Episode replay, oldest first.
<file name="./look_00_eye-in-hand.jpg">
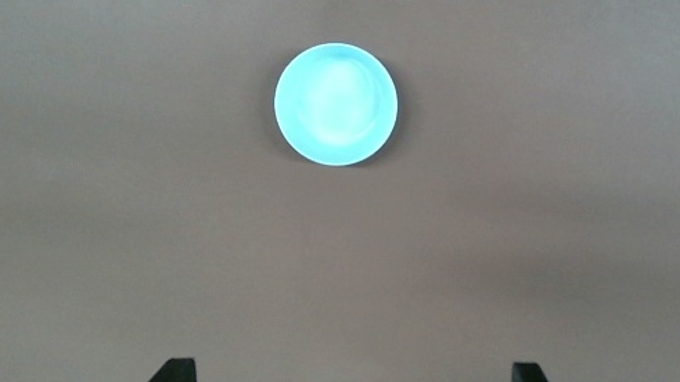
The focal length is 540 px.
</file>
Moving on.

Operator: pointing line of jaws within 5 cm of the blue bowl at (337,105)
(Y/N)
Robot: N
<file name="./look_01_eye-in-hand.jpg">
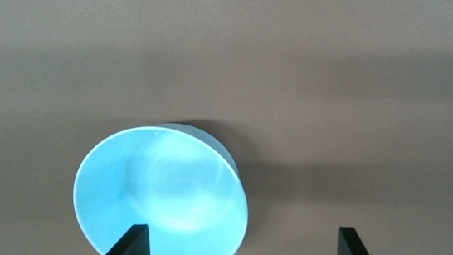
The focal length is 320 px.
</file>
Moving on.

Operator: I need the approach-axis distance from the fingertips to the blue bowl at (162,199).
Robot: 9.7 cm
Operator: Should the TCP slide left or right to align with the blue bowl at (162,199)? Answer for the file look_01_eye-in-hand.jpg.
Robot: left
